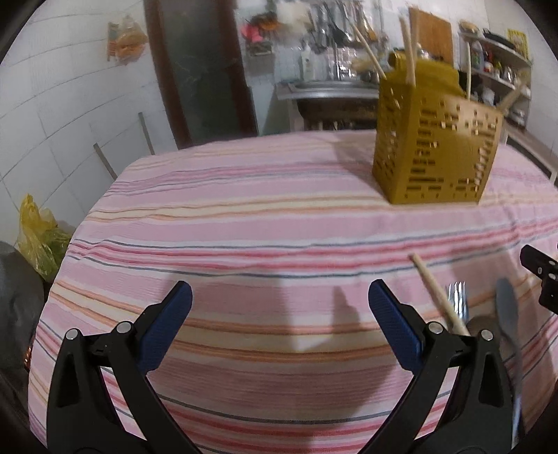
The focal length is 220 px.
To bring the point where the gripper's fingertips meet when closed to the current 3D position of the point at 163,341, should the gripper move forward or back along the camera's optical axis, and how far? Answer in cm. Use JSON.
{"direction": "back", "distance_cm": 5.9}

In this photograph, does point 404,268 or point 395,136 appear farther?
point 395,136

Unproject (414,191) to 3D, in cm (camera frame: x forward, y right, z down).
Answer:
(19.8, 14.6, -3.4)

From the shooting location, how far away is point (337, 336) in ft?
0.400

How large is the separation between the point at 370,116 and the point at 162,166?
3.209 feet

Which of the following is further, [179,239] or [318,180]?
[318,180]

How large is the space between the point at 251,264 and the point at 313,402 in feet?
0.376

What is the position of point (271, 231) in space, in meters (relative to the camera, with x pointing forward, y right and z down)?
(0.197, -0.007, 0.008)

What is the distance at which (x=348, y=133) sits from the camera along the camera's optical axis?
0.355m

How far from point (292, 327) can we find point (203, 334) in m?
0.062

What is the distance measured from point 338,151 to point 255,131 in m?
1.308

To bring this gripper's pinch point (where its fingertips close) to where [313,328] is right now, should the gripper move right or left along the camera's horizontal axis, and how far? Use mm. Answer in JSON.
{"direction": "right", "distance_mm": 23}

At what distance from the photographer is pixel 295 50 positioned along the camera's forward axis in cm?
104.7

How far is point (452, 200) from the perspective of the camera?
7.82 inches

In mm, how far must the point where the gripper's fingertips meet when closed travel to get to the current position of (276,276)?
32

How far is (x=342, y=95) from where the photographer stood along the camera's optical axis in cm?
77.0

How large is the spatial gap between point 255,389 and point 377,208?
0.195m

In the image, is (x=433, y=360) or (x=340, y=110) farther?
(x=340, y=110)

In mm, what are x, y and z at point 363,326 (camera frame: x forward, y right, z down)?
(124, 57, 69)

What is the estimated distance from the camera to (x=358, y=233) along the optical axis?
0.185 meters

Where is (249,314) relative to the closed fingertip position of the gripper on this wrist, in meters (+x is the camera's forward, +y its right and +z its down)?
(0.009, -0.020, 0.029)

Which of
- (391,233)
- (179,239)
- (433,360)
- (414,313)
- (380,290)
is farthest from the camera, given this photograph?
(179,239)

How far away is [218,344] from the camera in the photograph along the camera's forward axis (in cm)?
12.4

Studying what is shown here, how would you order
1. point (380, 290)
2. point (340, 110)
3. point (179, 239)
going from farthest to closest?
1. point (340, 110)
2. point (179, 239)
3. point (380, 290)

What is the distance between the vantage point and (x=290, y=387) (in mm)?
100

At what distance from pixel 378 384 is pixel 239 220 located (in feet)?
0.609

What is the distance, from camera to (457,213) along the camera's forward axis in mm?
185
